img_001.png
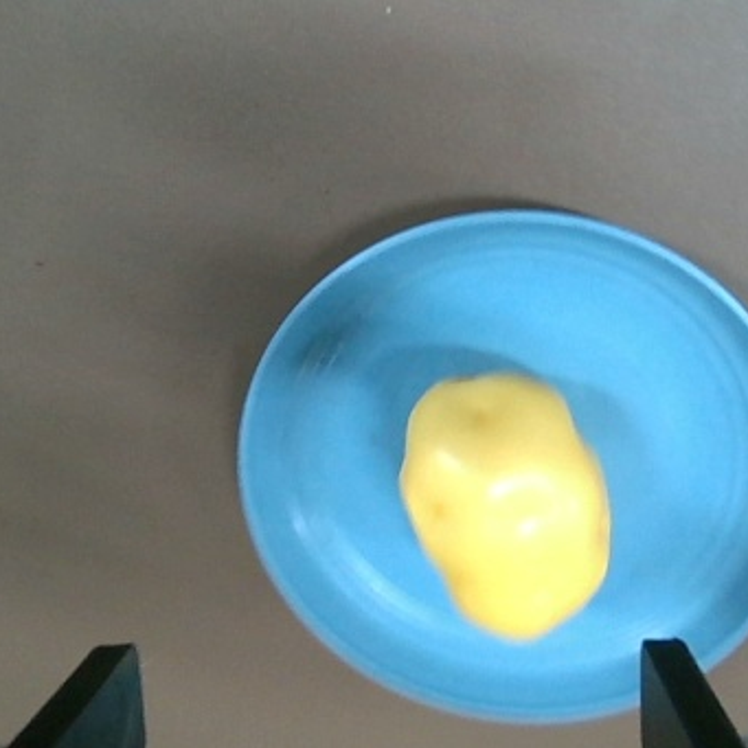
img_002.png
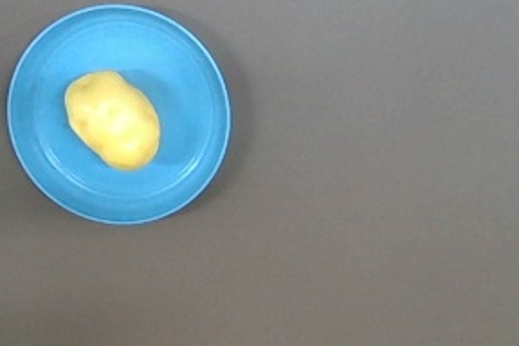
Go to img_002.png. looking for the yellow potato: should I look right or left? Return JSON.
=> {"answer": "left"}
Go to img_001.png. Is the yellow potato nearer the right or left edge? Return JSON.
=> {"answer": "right"}
